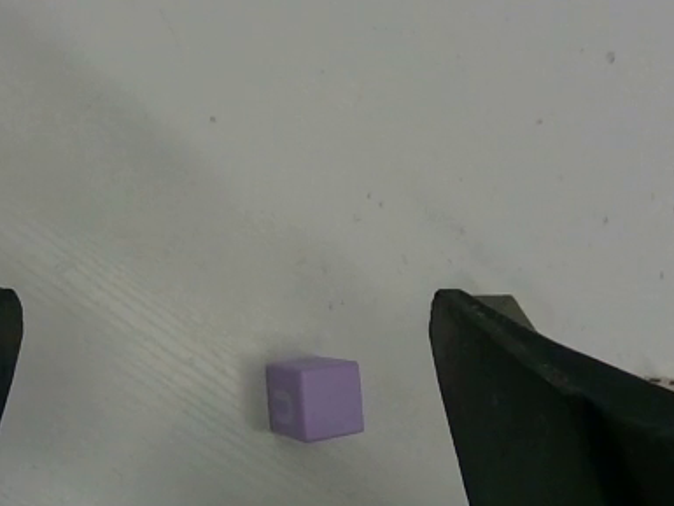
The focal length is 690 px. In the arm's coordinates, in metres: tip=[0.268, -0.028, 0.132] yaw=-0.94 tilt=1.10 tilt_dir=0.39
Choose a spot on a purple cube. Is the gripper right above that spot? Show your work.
Purple cube: pixel (312, 393)
Where the gripper would land: (86, 348)
Gap right in the picture ≈ 0.085 m
Gap up in the picture ≈ -0.018 m
Picture right, in the arm's axes = (cos(yaw), sin(yaw)) = (cos(-0.94), sin(-0.94)) = (0.590, -0.808)
Picture up, in the arm's axes = (-sin(yaw), cos(yaw)) = (0.808, 0.590)
Move = gap right × picture right + gap up × picture up = 0.085 × (0.590, -0.808) + (-0.018) × (0.808, 0.590) = (0.036, -0.079) m
Goal = tip + move = (0.268, -0.028) + (0.036, -0.079) = (0.304, -0.107) m
Distance to move = √(0.036² + (-0.079)²) = 0.087 m
Lined up (within 0.02 m)? 0.087 ≥ 0.02, so no
